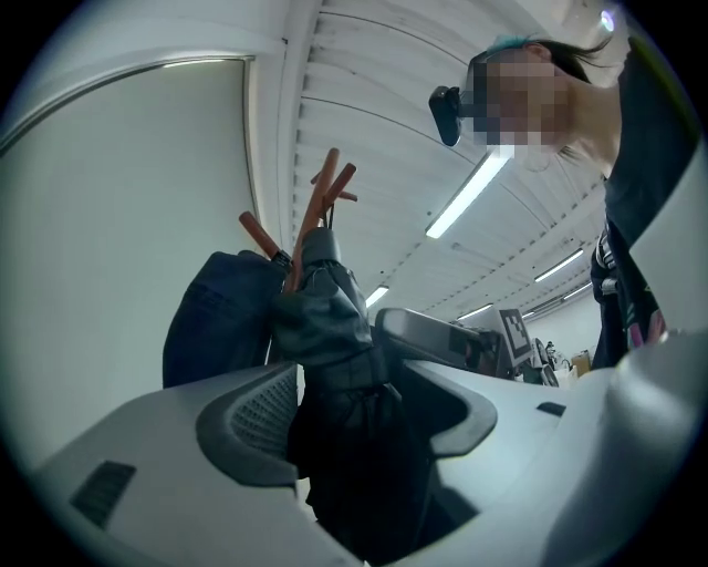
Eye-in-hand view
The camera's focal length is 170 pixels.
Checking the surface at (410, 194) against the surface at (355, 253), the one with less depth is the surface at (410, 194).
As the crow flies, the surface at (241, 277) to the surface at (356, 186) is 1.90 m.
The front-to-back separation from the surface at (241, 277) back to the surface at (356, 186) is 1.57 m.
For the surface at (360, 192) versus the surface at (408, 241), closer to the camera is the surface at (360, 192).
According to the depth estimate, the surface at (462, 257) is 2.66 m from the camera.
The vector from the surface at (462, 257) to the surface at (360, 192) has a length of 2.16 m.
